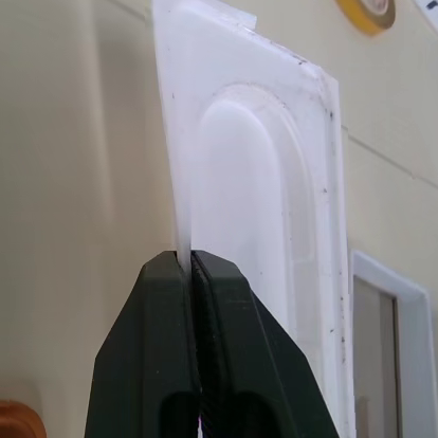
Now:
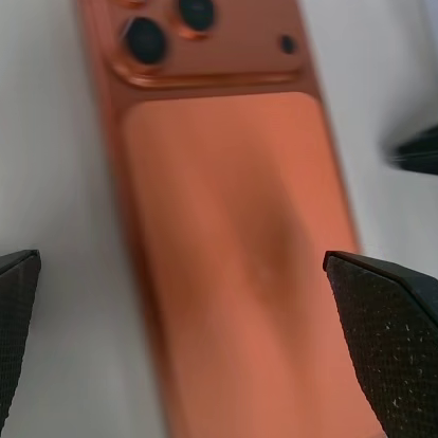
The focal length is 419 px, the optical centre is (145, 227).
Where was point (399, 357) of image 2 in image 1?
on the gripper
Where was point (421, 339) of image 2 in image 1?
on the gripper
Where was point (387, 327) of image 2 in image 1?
on the gripper
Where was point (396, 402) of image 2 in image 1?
on the gripper
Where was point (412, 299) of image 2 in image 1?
on the gripper
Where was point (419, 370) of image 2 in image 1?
on the gripper
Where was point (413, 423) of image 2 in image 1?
on the gripper
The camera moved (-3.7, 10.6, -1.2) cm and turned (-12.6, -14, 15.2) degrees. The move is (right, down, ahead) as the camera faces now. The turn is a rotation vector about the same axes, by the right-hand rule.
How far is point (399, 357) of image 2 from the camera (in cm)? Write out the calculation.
Same point in image 1: it moves with the camera, so can't triangulate
Depth ~ 7.1 cm
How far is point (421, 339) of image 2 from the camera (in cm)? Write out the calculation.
Same point in image 1: it moves with the camera, so can't triangulate
Depth ~ 6.6 cm
